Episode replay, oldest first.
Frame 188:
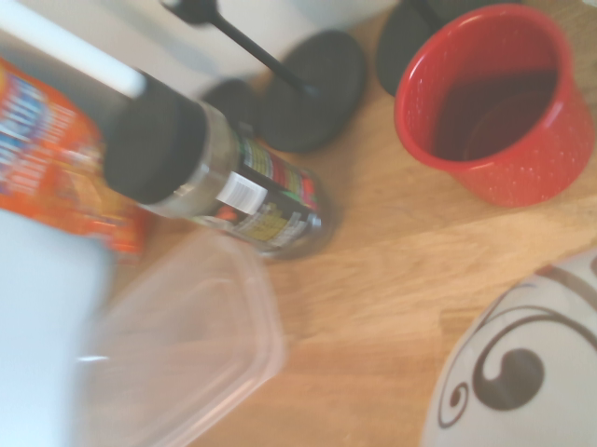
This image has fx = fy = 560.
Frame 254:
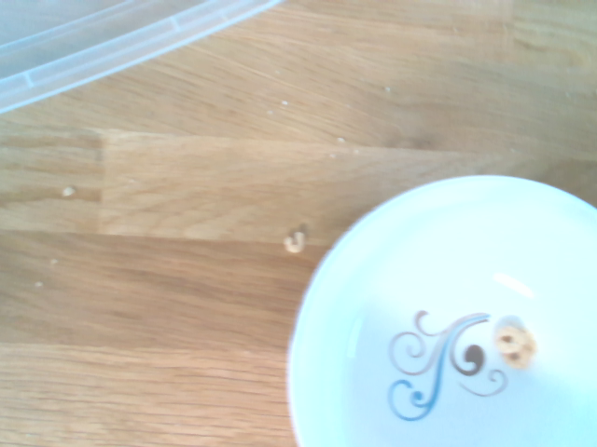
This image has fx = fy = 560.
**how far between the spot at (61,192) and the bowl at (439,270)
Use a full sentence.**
A string stretched from the spot at (61,192) to the bowl at (439,270) would measure 7.1in.

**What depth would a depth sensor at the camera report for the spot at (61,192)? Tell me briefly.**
The depth of the spot at (61,192) is 10.5in.

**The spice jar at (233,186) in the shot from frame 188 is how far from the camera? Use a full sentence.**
The photo places the spice jar at (233,186) in the shot from frame 188 at a depth of 13.2in.

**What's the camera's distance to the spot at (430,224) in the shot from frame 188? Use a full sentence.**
The camera is separated from the spot at (430,224) in the shot from frame 188 by 14.6in.

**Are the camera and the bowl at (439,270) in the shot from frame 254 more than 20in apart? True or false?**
false

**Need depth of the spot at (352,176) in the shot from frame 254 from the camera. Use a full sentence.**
The photo places the spot at (352,176) in the shot from frame 254 at a depth of 10.9in.

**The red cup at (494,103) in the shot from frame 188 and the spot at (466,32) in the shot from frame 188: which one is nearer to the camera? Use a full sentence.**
Between the spot at (466,32) in the shot from frame 188 and the red cup at (494,103) in the shot from frame 188, the nearer to the camera turns out to be the spot at (466,32) in the shot from frame 188.

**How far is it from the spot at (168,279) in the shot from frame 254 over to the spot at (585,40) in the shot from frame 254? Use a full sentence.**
The segment joining the spot at (168,279) in the shot from frame 254 and the spot at (585,40) in the shot from frame 254 has a length of 9.7in.

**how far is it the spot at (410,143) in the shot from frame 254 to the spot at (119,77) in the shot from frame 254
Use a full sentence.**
A straight line from the spot at (410,143) in the shot from frame 254 to the spot at (119,77) in the shot from frame 254 would be 5.8in long.

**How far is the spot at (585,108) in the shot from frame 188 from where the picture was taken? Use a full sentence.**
From the lens, the spot at (585,108) in the shot from frame 188 is about 12.2in away.

